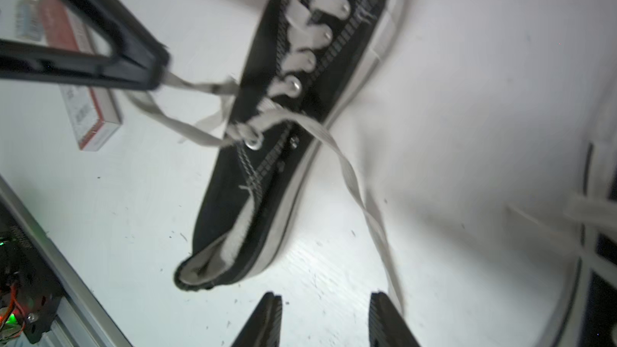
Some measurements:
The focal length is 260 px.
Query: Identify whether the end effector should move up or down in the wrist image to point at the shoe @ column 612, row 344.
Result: down
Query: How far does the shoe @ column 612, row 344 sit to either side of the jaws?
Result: 0.12 metres to the right
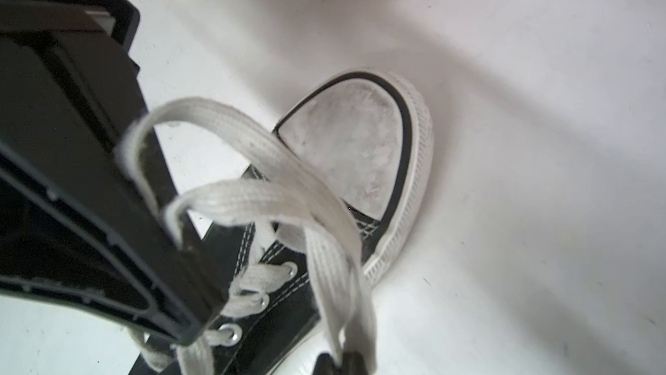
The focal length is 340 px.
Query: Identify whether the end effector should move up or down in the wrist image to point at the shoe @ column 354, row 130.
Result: up
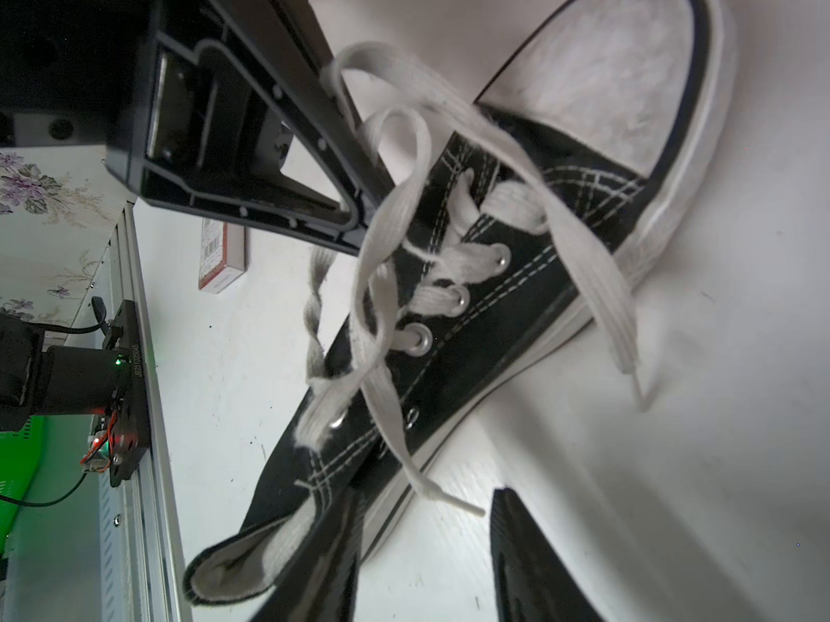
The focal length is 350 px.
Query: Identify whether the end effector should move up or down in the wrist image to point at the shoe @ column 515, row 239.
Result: up
